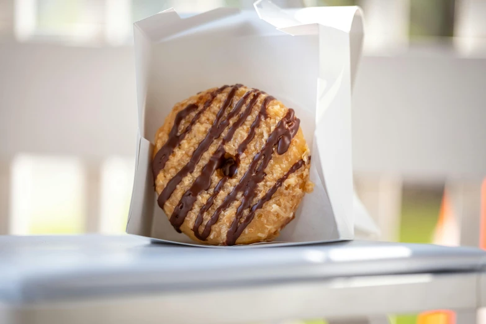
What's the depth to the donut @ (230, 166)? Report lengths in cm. 38.6cm.
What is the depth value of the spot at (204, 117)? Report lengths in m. 0.387m.
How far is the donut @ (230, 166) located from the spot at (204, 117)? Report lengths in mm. 31mm.
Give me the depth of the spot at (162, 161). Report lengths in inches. 15.2in.
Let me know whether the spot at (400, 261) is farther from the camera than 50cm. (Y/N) N.
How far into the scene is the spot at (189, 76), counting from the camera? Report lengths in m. 0.433m.
